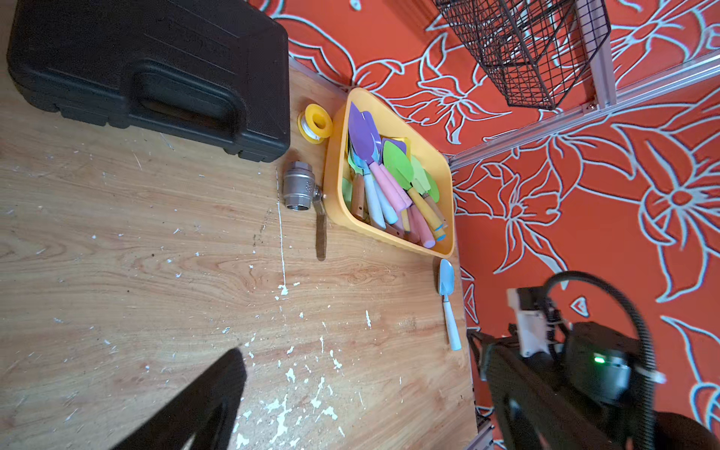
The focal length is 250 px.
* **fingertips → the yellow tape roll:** 42.8 centimeters
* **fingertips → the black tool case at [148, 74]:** 32.4 centimeters
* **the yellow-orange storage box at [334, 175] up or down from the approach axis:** down
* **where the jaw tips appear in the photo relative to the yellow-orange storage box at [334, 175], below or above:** below
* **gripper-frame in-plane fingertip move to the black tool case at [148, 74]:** 21.6 centimeters left, 9.4 centimeters up
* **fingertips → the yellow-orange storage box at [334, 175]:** 32.6 centimeters
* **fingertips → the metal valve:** 30.1 centimeters
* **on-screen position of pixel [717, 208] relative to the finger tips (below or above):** above
